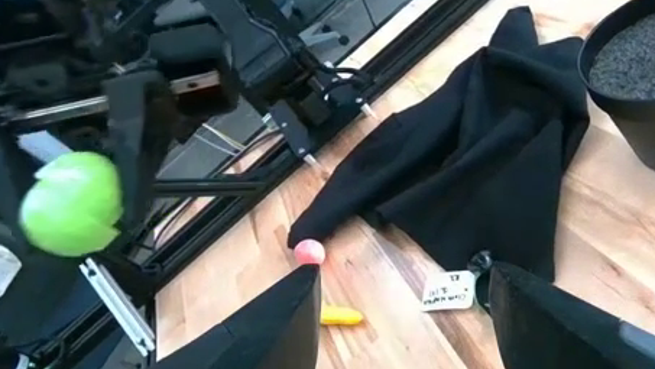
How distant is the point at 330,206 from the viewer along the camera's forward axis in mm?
542

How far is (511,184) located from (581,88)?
109 mm

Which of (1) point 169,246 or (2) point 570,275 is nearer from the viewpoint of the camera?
(2) point 570,275

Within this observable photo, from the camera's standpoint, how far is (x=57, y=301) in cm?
177.0

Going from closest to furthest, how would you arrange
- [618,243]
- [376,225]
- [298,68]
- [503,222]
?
[618,243]
[503,222]
[376,225]
[298,68]

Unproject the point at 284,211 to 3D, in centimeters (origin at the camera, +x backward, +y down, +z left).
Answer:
(-64.3, 3.8, 5.7)

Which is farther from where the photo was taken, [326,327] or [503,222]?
[326,327]

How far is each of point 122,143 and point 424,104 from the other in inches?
15.00

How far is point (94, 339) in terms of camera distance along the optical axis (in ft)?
2.38

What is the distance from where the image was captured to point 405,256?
45.2 centimetres

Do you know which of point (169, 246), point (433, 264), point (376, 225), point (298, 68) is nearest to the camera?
point (433, 264)

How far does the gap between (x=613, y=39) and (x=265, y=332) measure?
0.38 meters

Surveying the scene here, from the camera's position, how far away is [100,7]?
29.9 cm

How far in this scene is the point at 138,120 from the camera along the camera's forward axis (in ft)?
0.84

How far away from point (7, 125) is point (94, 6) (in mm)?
83

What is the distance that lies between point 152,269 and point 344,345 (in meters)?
0.41

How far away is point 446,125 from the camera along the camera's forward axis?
0.49 m

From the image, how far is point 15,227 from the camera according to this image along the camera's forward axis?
9.54 inches

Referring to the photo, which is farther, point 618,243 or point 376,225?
point 376,225

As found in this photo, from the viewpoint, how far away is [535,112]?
1.432 feet

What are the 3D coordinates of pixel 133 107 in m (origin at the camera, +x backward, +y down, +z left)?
(-0.256, -0.040, 0.101)

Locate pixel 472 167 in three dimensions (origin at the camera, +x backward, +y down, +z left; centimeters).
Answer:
(-43.5, -1.6, -13.8)

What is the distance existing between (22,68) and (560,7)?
0.55 metres
